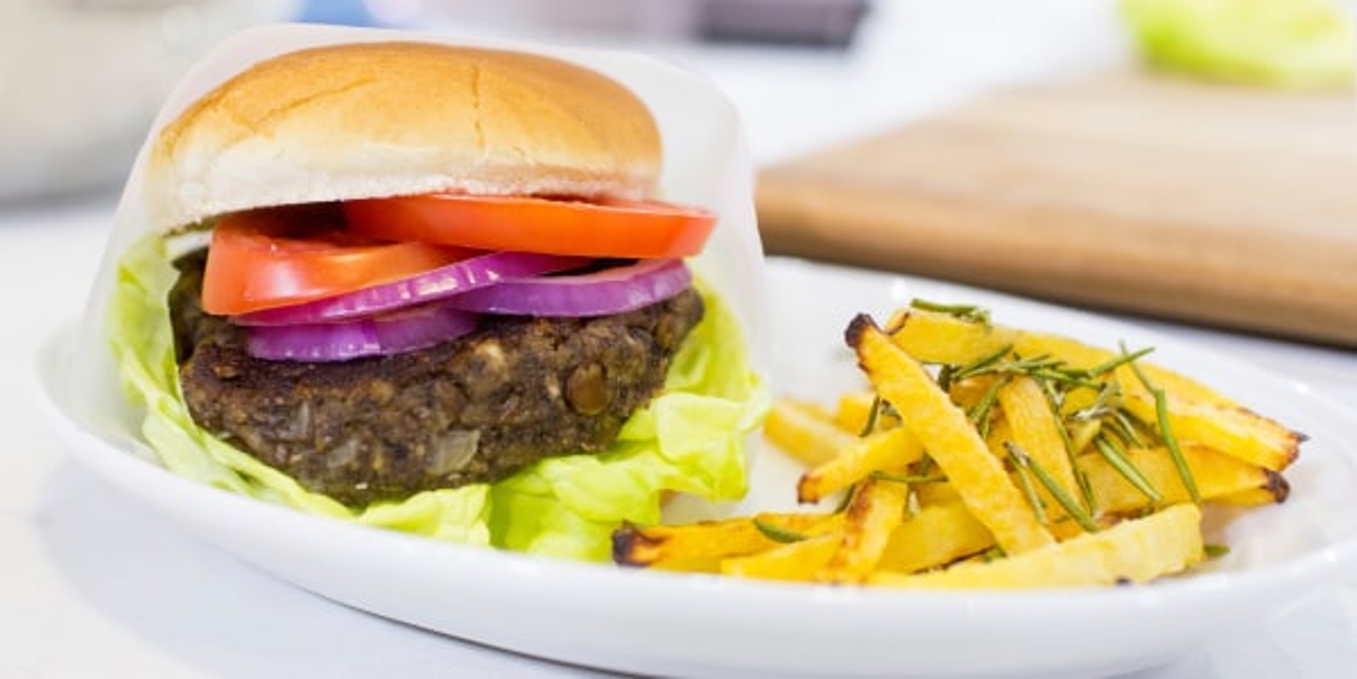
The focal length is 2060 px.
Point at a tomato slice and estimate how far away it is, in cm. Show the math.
Position in the image: (539, 225)
Edges: (344, 211), (711, 229)
Apparent span = √((711 - 344)² + (229 - 211)²) = 367 px
Real span ≈ 7.3 cm
Depth = focal length × real span / apparent span = 2060 × 7.3 / 367 = 41.0 cm
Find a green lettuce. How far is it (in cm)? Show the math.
Position in the image: (476, 512)
Edges: (127, 394), (747, 476)
Apparent span = √((747 - 127)² + (476 - 394)²) = 625 px
Real span ≈ 12.8 cm
Depth = focal length × real span / apparent span = 2060 × 12.8 / 625 = 42.2 cm
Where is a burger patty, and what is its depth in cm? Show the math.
Position in the image: (428, 397)
Edges: (188, 406), (663, 379)
Apparent span = √((663 - 188)² + (406 - 379)²) = 476 px
Real span ≈ 9.3 cm
Depth = focal length × real span / apparent span = 2060 × 9.3 / 476 = 40.2 cm
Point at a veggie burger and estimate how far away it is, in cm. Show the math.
Position in the image: (430, 297)
Edges: (150, 220), (756, 392)
Apparent span = √((756 - 150)² + (392 - 220)²) = 630 px
Real span ≈ 12.5 cm
Depth = focal length × real span / apparent span = 2060 × 12.5 / 630 = 40.9 cm
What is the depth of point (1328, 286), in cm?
55.5
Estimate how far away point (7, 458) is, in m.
0.45
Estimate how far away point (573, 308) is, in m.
0.42
